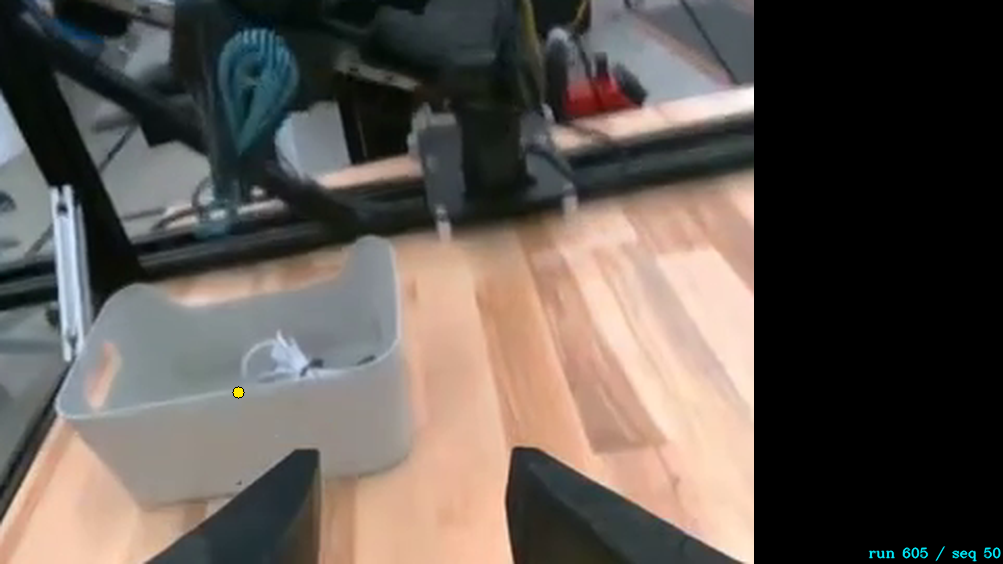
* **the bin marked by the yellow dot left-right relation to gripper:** left
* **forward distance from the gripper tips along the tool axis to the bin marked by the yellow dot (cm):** 23.5
